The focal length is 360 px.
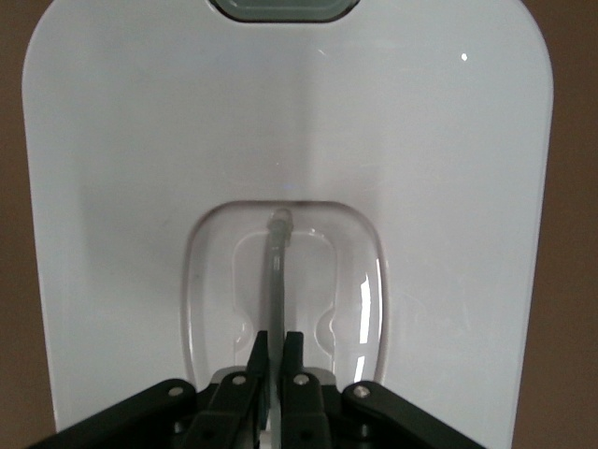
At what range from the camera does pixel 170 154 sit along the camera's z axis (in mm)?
171

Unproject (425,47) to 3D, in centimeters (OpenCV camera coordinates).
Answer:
(5.3, -7.8, 15.4)

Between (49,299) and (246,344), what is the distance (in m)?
0.101

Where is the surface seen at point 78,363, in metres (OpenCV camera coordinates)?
(-0.117, 0.070, 0.187)

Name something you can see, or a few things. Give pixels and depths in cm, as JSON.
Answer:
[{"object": "lid", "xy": [187, 121], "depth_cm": 16.7}]

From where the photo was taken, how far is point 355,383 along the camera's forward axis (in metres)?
0.115

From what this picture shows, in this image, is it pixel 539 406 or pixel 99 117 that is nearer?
pixel 99 117

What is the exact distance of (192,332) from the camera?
0.184 metres

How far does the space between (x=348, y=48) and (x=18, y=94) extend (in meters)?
0.148

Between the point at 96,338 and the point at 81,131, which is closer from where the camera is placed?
the point at 81,131

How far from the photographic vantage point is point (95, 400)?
191mm

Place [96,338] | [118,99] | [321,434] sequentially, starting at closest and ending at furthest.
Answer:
1. [321,434]
2. [118,99]
3. [96,338]

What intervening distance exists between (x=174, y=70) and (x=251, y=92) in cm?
3.5

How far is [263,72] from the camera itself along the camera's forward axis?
6.28 inches

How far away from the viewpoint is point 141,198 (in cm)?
17.3

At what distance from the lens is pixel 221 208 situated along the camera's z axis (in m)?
0.171

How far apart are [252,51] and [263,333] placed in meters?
0.123

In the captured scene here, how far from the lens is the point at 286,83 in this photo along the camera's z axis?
0.161m
